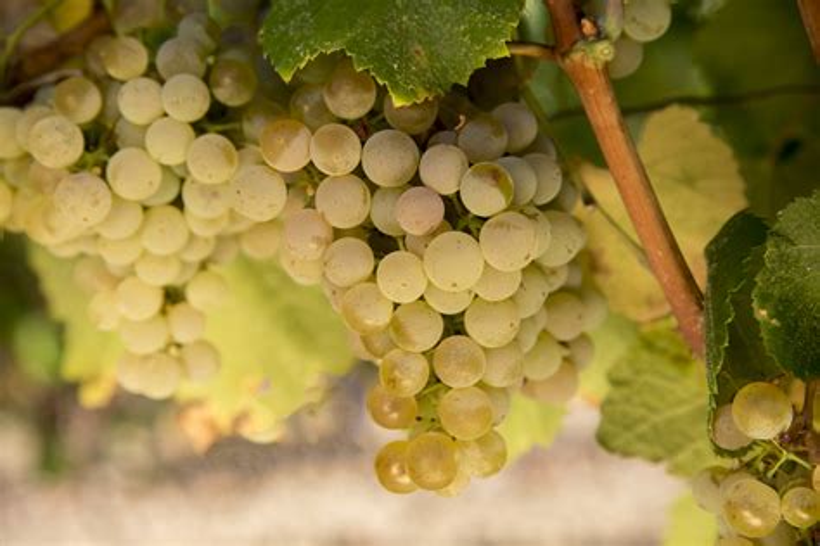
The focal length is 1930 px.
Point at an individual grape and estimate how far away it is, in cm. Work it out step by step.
Pixel: (762, 410)
Edge pixels: (734, 399), (789, 422)
Apparent span = sqrt((789 - 734)^2 + (422 - 399)^2) = 60 px
Physical span: about 1.4 cm
Distance = focal length * physical span / apparent span = 1930 * 1.4 / 60 = 45.0 cm
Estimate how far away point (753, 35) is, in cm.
63.6
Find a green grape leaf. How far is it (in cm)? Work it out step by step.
Pixel: (680, 196)
Edge pixels: (611, 306), (706, 123)
Apparent span = sqrt((706 - 611)^2 + (306 - 123)^2) = 206 px
Physical span: about 6.3 cm
Distance = focal length * physical span / apparent span = 1930 * 6.3 / 206 = 59.0 cm
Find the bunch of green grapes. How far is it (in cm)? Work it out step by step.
Pixel: (436, 265)
Edge pixels: (346, 61), (502, 465)
Apparent span = sqrt((502 - 346)^2 + (465 - 61)^2) = 433 px
Physical span: about 11.0 cm
Distance = focal length * physical span / apparent span = 1930 * 11.0 / 433 = 49.0 cm
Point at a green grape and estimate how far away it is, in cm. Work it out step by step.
Pixel: (751, 508)
Edge pixels: (730, 486), (772, 529)
Apparent span = sqrt((772 - 730)^2 + (529 - 486)^2) = 60 px
Physical span: about 1.4 cm
Distance = focal length * physical span / apparent span = 1930 * 1.4 / 60 = 45.0 cm
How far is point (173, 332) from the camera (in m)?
0.581
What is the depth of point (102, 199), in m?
0.529
